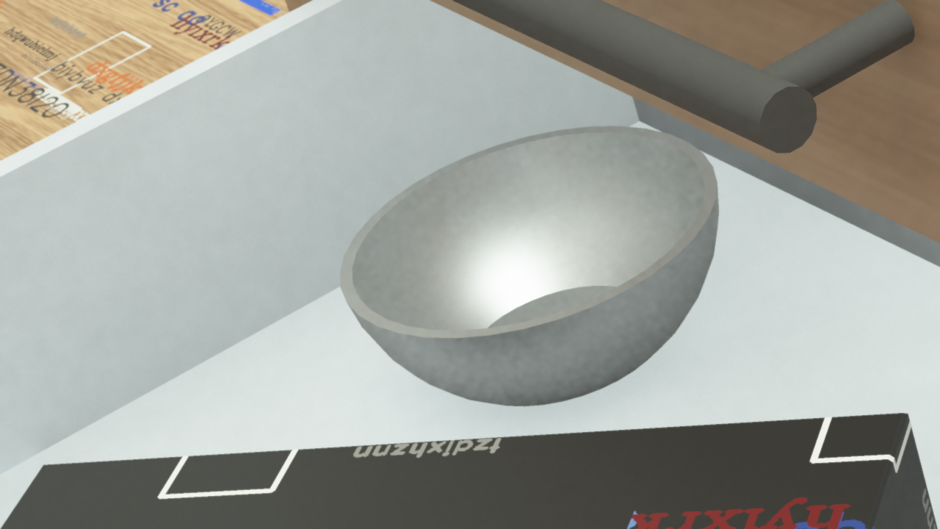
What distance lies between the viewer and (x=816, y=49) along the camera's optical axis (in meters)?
0.491

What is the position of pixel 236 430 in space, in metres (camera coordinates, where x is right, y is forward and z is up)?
(-0.056, 0.742, -0.040)

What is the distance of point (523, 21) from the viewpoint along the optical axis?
1.767 ft

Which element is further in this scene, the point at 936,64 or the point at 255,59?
the point at 255,59

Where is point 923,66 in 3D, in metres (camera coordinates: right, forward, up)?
(0.073, 0.500, 0.032)

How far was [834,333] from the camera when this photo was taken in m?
0.704

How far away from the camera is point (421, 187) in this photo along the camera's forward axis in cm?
74.4

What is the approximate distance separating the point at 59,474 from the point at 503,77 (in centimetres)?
18.4

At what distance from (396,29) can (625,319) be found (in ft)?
0.427

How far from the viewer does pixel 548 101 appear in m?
0.804

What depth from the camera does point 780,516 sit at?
0.581m

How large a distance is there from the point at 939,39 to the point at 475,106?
0.310 m

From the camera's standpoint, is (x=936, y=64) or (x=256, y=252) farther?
(x=256, y=252)

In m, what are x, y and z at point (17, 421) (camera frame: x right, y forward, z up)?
(-0.111, 0.754, -0.038)

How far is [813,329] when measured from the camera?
70.8 centimetres

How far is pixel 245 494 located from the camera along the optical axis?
0.642 metres

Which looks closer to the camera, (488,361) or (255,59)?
(488,361)

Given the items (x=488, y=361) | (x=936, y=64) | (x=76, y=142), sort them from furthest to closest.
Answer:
(x=76, y=142) → (x=488, y=361) → (x=936, y=64)

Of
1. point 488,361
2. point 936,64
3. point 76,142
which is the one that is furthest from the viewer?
point 76,142

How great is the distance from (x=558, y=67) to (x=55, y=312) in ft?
0.486

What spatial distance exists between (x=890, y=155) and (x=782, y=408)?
0.548ft

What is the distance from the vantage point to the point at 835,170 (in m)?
0.544
